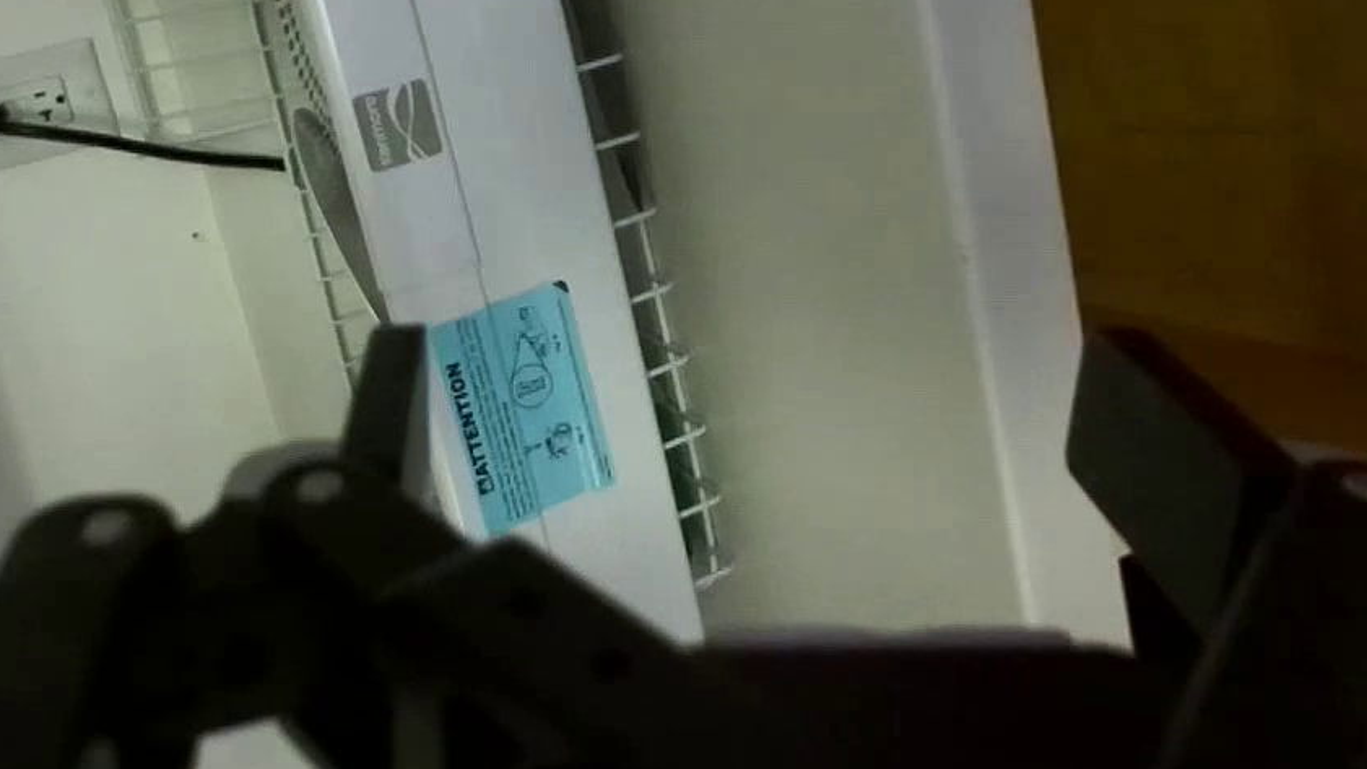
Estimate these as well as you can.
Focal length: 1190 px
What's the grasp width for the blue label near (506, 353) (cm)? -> 6.2 centimeters
